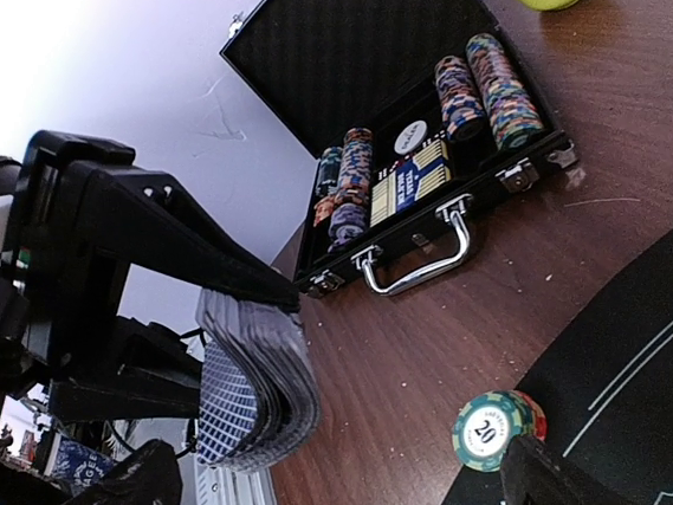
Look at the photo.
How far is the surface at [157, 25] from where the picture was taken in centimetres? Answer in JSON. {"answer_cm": 45.3}
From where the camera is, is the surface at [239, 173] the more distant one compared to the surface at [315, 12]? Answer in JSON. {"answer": true}
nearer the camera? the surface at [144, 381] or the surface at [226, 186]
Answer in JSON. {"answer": "surface at [144, 381]"}
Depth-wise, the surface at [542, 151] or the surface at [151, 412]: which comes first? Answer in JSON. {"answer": "surface at [151, 412]"}
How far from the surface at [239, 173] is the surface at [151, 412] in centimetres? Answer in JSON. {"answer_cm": 49.6}
